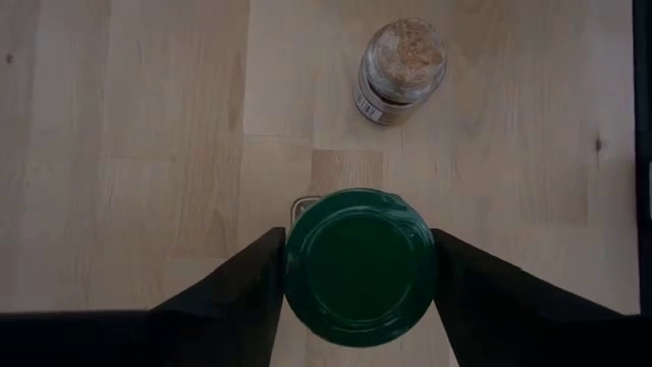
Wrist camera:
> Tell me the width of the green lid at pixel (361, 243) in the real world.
About 39 millimetres.
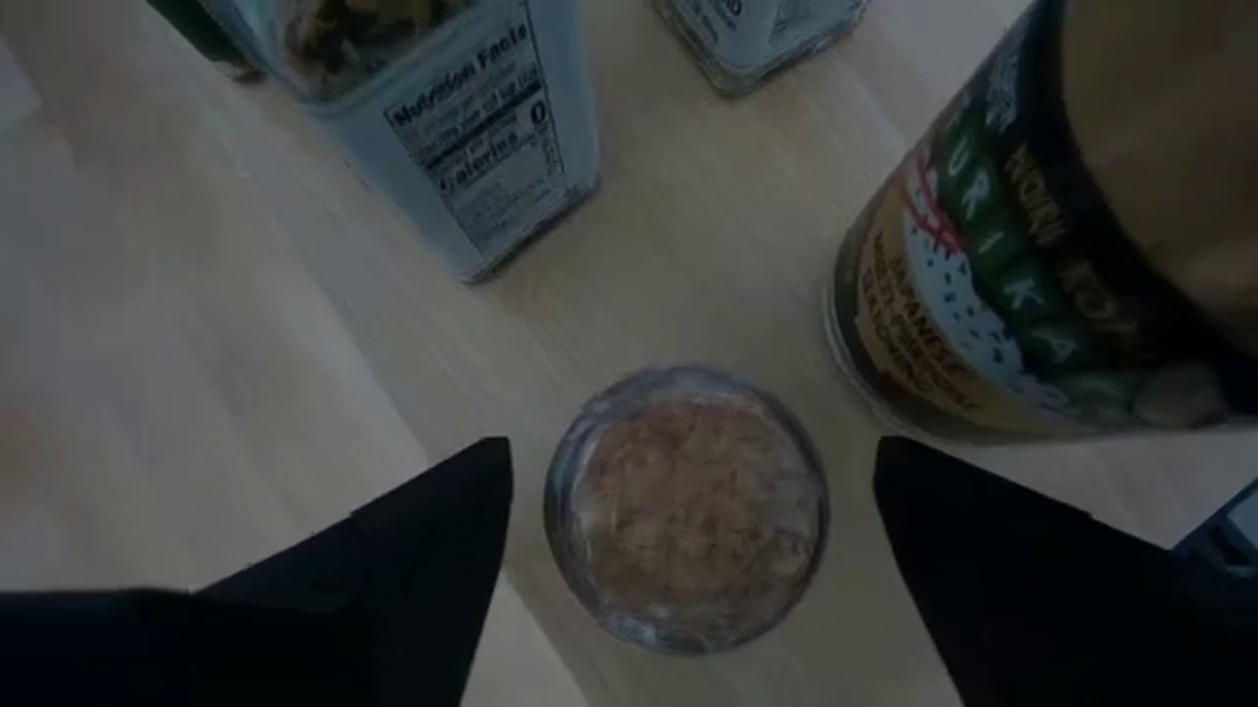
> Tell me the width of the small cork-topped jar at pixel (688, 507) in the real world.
About 58 millimetres.
